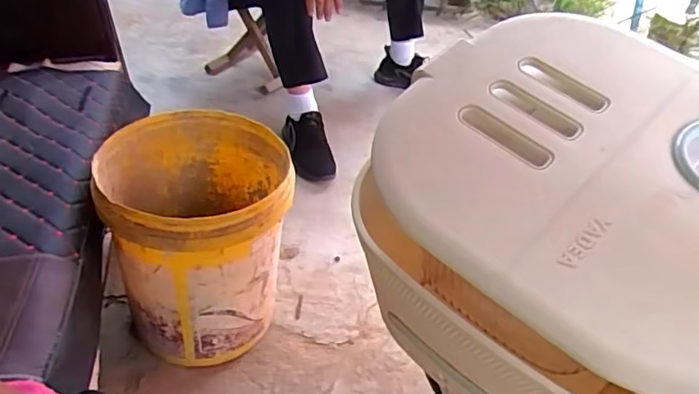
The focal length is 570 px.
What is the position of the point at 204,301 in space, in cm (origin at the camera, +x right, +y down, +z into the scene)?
(-23.2, 16.8, 91.3)

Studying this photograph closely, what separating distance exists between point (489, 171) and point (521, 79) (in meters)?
0.101

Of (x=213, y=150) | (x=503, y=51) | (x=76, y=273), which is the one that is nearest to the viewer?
(x=503, y=51)

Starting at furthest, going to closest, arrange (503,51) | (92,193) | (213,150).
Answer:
(213,150), (92,193), (503,51)

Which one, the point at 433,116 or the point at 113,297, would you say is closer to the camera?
the point at 433,116

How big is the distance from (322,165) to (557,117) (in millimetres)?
1075

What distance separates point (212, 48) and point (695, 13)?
1.897 metres

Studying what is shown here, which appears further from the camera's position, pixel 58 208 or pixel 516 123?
pixel 58 208

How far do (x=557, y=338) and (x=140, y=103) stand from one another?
1.045m

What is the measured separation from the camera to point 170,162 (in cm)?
105.5

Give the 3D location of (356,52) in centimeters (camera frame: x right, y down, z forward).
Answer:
(2.6, -53.0, 208.4)

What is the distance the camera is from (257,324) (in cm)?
103.8

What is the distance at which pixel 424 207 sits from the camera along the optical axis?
14.62 inches

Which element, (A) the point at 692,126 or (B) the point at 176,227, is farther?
(B) the point at 176,227

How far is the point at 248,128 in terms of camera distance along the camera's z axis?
1.020m

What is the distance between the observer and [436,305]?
360 mm

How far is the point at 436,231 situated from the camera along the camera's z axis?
36.1cm

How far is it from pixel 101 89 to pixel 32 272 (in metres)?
0.483

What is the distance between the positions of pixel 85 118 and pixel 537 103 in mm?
857

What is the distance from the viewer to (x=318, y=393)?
3.331 feet

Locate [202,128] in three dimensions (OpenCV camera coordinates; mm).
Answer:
(-271, -126, 1049)

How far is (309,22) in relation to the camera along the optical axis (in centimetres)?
136.5

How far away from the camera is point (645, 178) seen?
380mm
